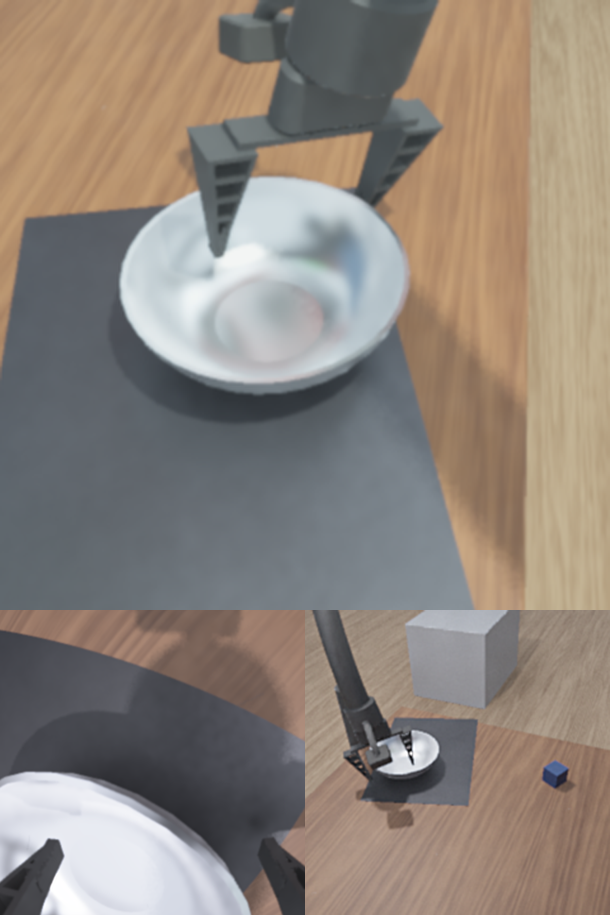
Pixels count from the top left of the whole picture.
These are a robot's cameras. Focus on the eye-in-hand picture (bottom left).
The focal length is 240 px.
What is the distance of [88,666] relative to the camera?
0.120 metres

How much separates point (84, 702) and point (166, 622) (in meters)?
0.061

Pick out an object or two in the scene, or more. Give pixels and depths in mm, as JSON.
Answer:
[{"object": "bowl", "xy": [113, 875], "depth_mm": 142}]

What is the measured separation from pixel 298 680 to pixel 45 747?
147 mm

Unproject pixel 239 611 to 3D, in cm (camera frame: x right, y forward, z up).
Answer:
(4.2, 9.4, 7.5)

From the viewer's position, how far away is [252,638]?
96mm

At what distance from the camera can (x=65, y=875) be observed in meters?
0.154

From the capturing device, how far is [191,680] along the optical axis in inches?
4.28

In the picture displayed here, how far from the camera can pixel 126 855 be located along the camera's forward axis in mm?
135

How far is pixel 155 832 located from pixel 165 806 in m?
0.015

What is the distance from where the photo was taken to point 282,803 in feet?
0.359

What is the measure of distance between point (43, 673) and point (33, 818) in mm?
89

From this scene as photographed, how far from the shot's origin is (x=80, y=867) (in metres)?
0.148

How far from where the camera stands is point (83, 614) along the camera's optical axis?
0.114m

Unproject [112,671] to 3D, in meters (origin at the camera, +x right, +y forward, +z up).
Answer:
(-0.021, 0.117, 0.048)
